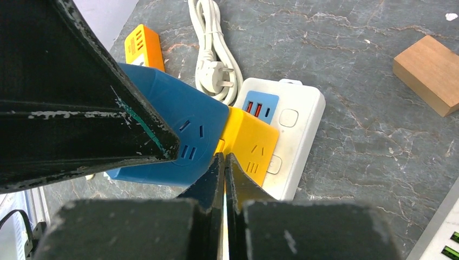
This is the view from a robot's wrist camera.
Could you work out the 3D offset from the gripper's fingertips to the white power strip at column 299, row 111? Three numbers please, in centimetres, along the camera axes: x right, y up, z forward. 6.1, 3.3, 4.6
